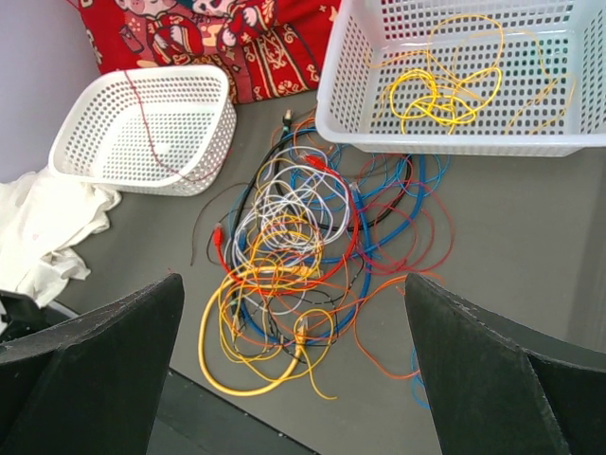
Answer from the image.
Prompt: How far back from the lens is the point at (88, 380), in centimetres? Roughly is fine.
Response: Estimated at 8 centimetres.

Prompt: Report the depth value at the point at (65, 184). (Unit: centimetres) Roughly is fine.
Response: Approximately 71 centimetres.

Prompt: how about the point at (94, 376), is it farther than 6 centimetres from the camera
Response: Yes

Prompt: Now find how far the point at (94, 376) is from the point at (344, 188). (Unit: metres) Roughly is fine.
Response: Best guess: 0.49 metres.

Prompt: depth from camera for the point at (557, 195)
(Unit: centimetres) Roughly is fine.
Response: It's roughly 46 centimetres from the lens.

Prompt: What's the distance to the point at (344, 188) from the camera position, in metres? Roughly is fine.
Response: The point at (344, 188) sits about 0.55 metres away.

